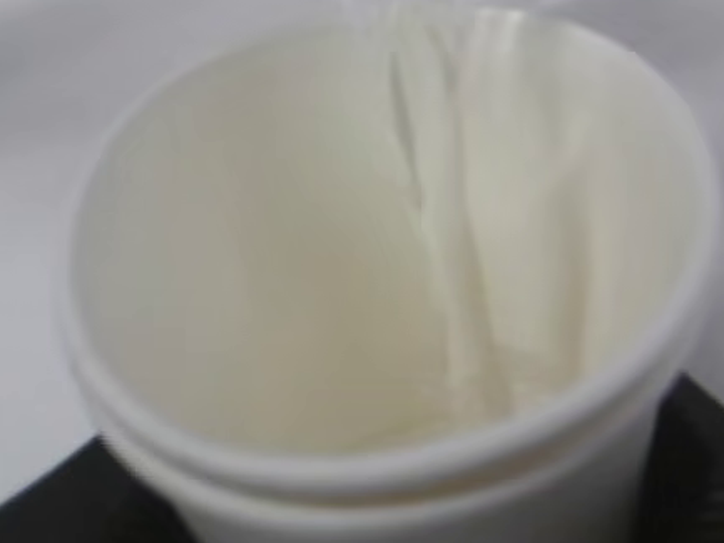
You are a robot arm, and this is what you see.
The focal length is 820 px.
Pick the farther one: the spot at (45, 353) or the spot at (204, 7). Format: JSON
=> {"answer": "spot at (204, 7)"}
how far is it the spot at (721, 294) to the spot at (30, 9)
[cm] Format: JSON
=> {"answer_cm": 34.2}
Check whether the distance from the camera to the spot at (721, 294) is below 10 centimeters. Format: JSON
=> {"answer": false}
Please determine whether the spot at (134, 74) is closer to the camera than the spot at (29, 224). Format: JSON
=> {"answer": false}
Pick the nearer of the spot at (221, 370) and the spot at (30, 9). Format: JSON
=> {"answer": "spot at (221, 370)"}
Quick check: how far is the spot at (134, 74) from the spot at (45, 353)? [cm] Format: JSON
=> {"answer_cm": 13.8}
